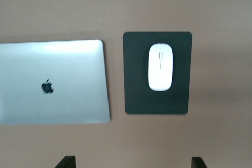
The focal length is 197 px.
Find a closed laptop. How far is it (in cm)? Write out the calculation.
Location: (47, 82)
Edges: (43, 42), (47, 123)
Span in pixels = √((47 − 43)² + (123 − 42)²) = 81 px
Actual span ≈ 21.3 cm
Distance from the camera = focal length × actual span ÷ span in pixels = 197 × 21.3 ÷ 81 = 51.8 cm
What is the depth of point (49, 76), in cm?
48.7
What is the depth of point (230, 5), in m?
0.443
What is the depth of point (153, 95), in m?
0.505
